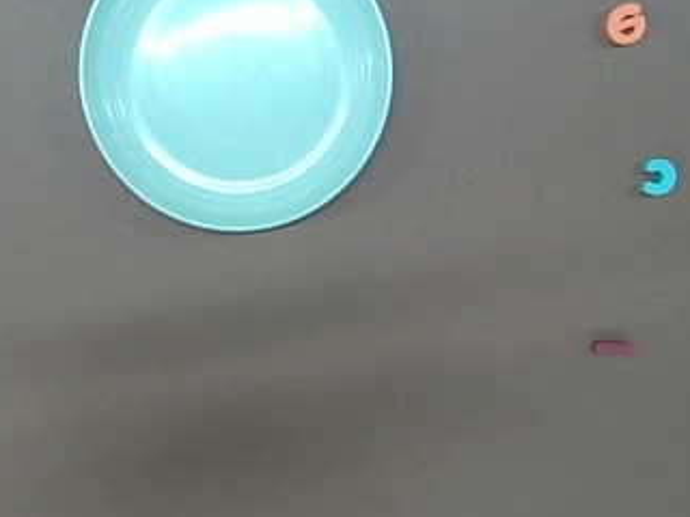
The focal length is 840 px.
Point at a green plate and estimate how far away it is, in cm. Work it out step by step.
Position in the image: (238, 59)
Edge pixels: (80, 72), (391, 72)
Apparent span = 391 − 80 = 311 px
Real span ≈ 19.7 cm
Depth = focal length × real span / apparent span = 840 × 19.7 / 311 = 53.2 cm
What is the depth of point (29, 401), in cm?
58.4
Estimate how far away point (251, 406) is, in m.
0.588
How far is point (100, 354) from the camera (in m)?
0.580
